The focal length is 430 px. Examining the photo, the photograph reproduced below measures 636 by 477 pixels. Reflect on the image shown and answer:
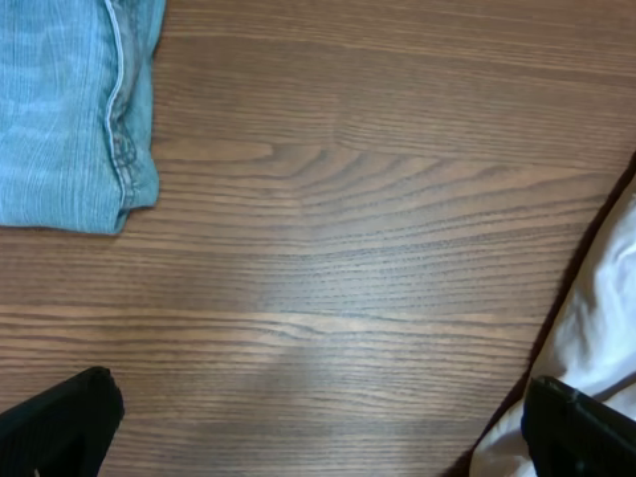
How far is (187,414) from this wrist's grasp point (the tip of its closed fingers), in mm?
213

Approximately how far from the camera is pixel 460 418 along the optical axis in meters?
0.297

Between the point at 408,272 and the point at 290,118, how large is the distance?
5.70 inches

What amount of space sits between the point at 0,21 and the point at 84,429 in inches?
11.25

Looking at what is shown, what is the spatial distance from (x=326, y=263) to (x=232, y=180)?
0.090 m

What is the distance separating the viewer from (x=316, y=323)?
0.976 ft

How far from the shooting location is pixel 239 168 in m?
0.313

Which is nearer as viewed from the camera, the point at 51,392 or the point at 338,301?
the point at 51,392

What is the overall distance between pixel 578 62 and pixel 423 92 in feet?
0.496

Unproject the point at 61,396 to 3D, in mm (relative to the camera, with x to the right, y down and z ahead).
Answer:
(-46, 28, 77)

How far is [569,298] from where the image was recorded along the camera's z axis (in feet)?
1.042

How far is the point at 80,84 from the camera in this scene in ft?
0.812

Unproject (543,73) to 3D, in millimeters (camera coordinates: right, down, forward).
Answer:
(194, -142, 366)

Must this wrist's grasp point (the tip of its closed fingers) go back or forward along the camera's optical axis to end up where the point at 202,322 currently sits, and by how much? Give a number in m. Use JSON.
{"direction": "forward", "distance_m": 0.192}

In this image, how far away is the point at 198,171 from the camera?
1.012 feet

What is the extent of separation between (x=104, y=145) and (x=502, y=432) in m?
0.315

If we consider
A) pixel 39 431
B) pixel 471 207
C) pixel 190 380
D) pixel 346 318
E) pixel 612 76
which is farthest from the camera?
pixel 612 76

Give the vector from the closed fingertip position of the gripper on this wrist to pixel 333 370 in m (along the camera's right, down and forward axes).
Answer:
(0.010, 0.056, 0.197)

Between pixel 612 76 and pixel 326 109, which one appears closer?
pixel 326 109

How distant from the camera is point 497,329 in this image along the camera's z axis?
31.4cm

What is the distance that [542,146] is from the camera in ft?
1.151

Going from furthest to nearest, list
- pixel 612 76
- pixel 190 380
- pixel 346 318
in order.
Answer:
pixel 612 76 > pixel 346 318 > pixel 190 380

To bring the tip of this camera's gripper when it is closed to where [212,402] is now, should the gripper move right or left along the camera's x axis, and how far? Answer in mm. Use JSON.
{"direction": "left", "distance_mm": 68}

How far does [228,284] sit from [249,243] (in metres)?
0.032

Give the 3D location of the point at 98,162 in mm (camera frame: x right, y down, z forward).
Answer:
(-127, -44, 250)

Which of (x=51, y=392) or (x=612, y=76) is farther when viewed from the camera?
(x=612, y=76)

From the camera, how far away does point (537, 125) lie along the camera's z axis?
354 mm
